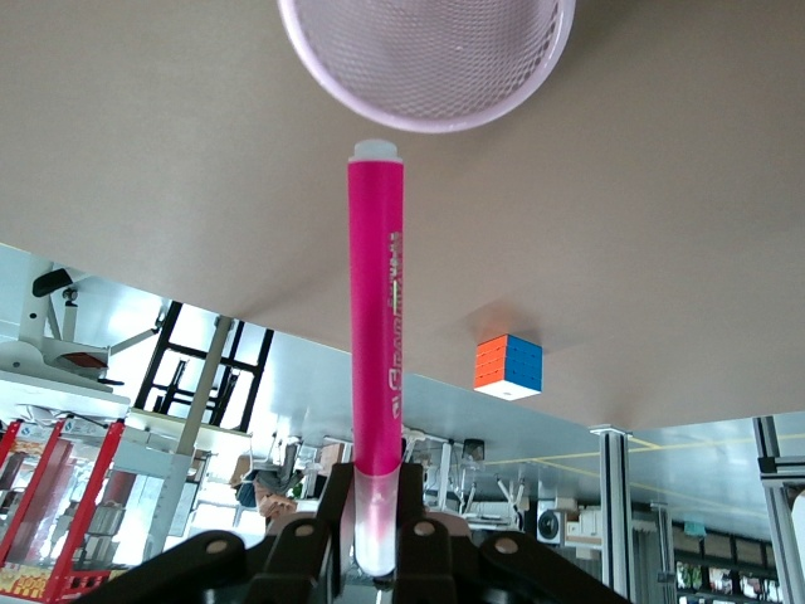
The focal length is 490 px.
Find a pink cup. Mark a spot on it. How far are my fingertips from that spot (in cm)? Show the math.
Where the fingertips would meet: at (375, 491), depth ≈ 16.4 cm
Pink cup: at (429, 63), depth ≈ 18.7 cm
Forward = object depth - fingertip depth = 18.7 - 16.4 = 2.3 cm
Right of the fingertips ≈ 1.9 cm
Down from the fingertips ≈ -15.6 cm
Distance = √(forward² + right² + down²) = √(2.3² + 1.9² + (-15.6)²) = 15.9 cm
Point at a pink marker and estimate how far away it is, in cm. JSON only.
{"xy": [375, 313], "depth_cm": 13.1}
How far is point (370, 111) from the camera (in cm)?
17.5
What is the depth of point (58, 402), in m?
1.54
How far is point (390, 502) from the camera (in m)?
0.15
